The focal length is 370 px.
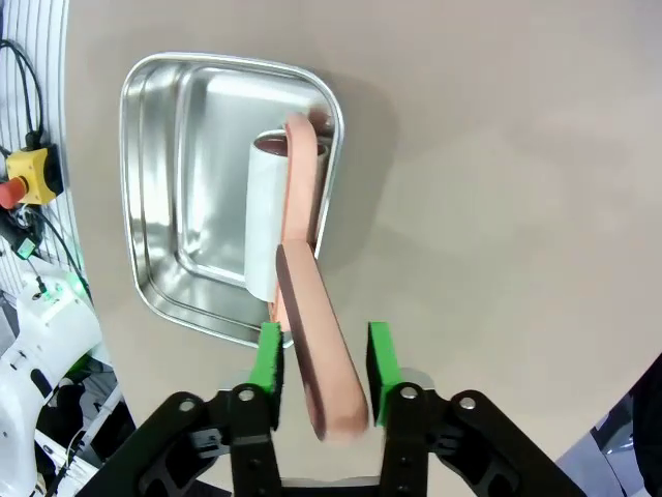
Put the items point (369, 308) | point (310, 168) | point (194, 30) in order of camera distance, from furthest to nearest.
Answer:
1. point (369, 308)
2. point (194, 30)
3. point (310, 168)

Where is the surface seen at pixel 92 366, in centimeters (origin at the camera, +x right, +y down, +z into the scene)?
(-142.2, 66.2, 184.7)

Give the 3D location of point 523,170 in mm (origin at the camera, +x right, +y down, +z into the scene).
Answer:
(121, -53, 212)

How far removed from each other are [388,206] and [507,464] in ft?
0.611

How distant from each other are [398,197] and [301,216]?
0.077m

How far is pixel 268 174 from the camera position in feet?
0.635

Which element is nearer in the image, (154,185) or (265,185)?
(265,185)

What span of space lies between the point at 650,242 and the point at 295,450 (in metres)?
0.443

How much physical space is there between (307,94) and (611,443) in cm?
165.8

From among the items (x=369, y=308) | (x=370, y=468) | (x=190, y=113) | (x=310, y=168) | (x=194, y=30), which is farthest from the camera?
(x=370, y=468)

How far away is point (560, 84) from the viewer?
0.179 m

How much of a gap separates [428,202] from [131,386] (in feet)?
1.423

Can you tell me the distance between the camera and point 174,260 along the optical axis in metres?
0.277

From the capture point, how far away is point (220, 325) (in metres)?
0.256

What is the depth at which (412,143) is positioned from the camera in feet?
0.716

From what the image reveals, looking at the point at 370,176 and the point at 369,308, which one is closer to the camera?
the point at 370,176

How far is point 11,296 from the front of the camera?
659mm

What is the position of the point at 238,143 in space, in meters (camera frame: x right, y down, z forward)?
(-0.062, -0.073, 0.235)

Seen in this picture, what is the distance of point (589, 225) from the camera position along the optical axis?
0.720 feet

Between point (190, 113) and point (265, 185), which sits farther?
point (190, 113)

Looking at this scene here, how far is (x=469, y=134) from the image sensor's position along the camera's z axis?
0.208 meters

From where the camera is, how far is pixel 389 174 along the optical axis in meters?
0.231

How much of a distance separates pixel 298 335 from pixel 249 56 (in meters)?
0.169
